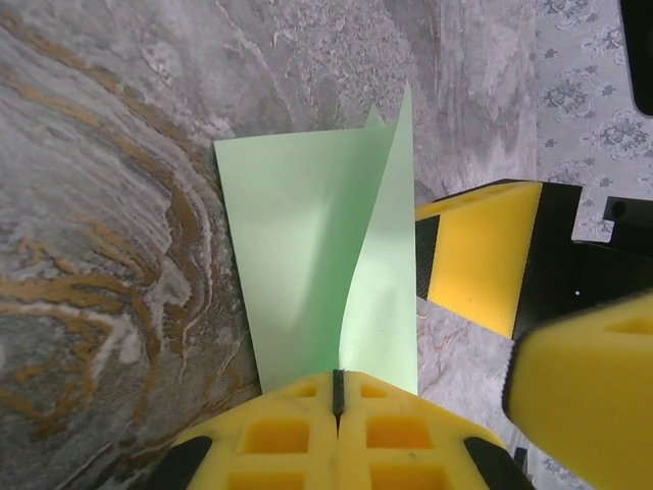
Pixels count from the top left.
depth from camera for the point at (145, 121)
Roughly 6.4 cm.

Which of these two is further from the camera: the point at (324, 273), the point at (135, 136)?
The point at (324, 273).

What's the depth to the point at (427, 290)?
Roughly 13.7 cm.

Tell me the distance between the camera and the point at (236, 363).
Roughly 8.3 cm.

